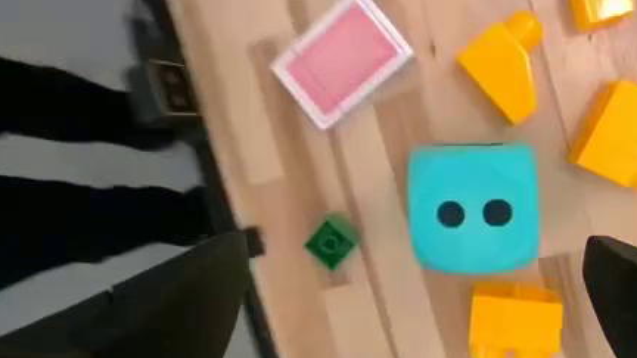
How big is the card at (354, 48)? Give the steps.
Actual span ≈ 9.2 cm
Opposite edges: (295, 99), (388, 19)
Span in pixels = √((388 - 295)² + (99 - 19)²) = 123 px
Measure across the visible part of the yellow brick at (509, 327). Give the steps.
Actual span ≈ 6.6 cm
Opposite edges: (468, 327), (562, 327)
Span in pixels = 562 - 468 = 94 px
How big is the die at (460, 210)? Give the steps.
Actual span ≈ 7.9 cm
Opposite edges: (409, 212), (538, 208)
Span in pixels = √((538 - 409)² + (212 - 208)²) = 129 px
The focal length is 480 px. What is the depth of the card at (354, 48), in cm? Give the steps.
Depth = focal length · actual span / span in pixels = 480 · 9.2 / 123 = 35.9 cm
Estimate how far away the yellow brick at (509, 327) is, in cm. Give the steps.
Depth = focal length · actual span / span in pixels = 480 · 6.6 / 94 = 33.7 cm
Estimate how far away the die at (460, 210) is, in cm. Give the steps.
Depth = focal length · actual span / span in pixels = 480 · 7.9 / 129 = 29.4 cm
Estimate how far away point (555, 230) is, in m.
0.364
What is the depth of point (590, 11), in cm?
31.4
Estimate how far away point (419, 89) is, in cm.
37.1
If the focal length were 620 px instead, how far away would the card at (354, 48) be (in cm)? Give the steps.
Depth = focal length · actual span / span in pixels = 620 · 9.2 / 123 = 46.4 cm
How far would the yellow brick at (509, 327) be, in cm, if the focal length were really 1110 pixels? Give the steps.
Depth = focal length · actual span / span in pixels = 1110 · 6.6 / 94 = 77.9 cm
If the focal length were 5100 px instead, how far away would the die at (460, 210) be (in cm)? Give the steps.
Depth = focal length · actual span / span in pixels = 5100 · 7.9 / 129 = 312.3 cm
